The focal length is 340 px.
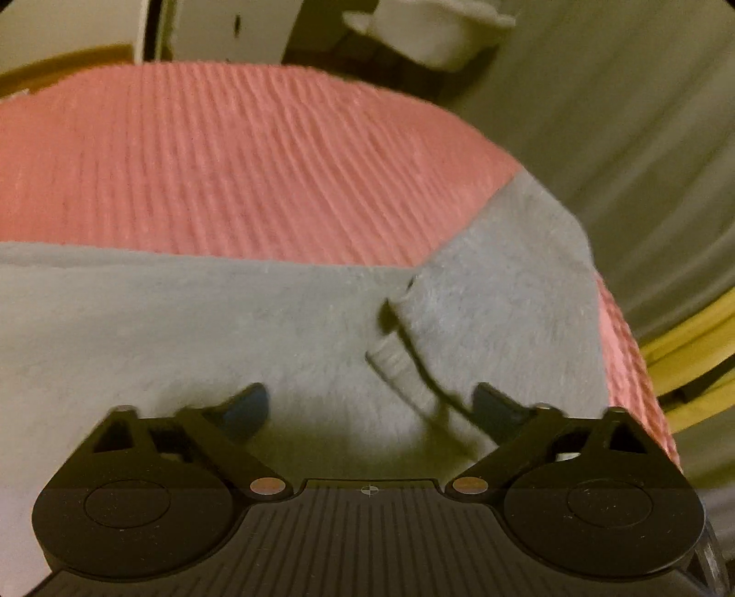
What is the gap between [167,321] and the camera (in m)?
0.12

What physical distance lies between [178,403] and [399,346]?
0.10 meters

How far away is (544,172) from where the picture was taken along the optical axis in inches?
40.46

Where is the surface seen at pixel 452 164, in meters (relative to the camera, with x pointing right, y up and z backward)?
(0.076, 0.130, -0.287)

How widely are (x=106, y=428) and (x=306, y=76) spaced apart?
32.7 centimetres

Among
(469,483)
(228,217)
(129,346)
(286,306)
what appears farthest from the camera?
(228,217)

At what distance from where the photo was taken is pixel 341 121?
0.819ft

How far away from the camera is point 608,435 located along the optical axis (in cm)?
7.0

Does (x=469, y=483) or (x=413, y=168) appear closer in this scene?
(x=469, y=483)

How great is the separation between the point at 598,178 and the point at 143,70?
1.17 m

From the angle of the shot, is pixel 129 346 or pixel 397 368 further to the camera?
pixel 397 368

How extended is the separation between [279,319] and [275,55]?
116.4cm

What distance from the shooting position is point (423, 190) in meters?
0.25

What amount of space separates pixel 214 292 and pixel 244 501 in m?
0.10

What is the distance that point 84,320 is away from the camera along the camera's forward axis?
0.11 meters

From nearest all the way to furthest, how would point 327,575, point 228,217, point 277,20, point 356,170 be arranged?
point 327,575, point 228,217, point 356,170, point 277,20

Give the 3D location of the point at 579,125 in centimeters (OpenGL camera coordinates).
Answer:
(69.7, 60.1, -86.0)

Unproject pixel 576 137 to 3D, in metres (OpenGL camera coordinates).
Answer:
(0.689, 0.564, -0.886)

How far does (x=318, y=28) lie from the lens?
89.4 centimetres

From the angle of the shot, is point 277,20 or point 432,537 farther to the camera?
point 277,20

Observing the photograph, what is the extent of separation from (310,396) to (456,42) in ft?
3.73

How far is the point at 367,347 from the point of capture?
16.0 cm

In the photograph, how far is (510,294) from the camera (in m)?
0.22
